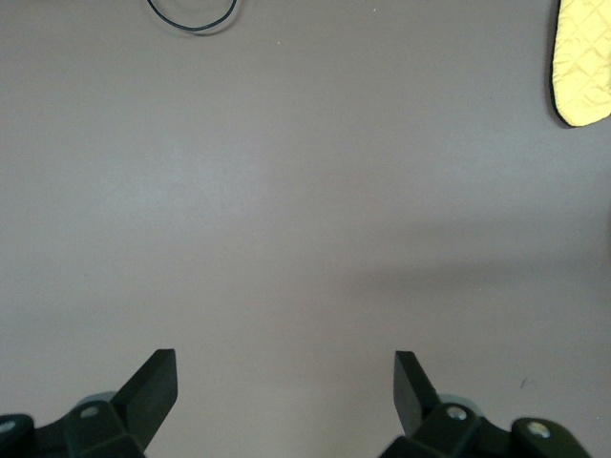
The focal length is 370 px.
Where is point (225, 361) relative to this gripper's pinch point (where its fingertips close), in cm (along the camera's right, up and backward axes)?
(-12.8, -15.1, -45.1)

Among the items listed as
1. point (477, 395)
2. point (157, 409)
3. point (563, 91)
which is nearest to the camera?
point (157, 409)

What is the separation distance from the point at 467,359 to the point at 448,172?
12.21 inches

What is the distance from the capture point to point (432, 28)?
566 millimetres

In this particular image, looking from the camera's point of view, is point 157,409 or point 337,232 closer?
point 157,409

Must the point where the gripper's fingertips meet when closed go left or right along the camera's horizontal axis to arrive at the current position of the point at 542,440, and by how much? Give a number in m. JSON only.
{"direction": "right", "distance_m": 0.069}

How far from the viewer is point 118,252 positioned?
60.2 centimetres

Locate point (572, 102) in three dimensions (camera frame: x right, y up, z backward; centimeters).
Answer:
(40.2, 19.9, -55.9)

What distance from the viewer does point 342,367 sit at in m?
0.613

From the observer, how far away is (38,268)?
0.606 m

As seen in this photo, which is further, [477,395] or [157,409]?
[477,395]

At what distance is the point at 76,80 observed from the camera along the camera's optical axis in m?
0.579

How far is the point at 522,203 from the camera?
588 mm

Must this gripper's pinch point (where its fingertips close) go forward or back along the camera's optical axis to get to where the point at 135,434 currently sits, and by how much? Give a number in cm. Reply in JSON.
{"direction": "back", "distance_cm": 4.6}

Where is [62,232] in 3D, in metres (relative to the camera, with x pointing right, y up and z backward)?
(-0.403, 0.001, -0.600)

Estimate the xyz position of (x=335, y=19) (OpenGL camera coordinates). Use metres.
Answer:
(0.042, 0.329, -0.566)

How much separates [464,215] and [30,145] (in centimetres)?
70.6

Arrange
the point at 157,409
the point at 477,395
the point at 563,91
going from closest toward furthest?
1. the point at 157,409
2. the point at 563,91
3. the point at 477,395

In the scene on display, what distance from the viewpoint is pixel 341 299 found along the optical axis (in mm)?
603

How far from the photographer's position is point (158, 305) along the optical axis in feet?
1.998

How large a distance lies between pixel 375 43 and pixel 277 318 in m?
0.462

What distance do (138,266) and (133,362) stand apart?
6.45 inches

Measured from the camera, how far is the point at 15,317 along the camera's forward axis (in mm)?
614

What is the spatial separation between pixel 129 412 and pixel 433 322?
1.847 ft

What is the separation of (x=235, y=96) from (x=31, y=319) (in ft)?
1.643

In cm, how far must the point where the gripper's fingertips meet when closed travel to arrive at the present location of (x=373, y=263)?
44.8
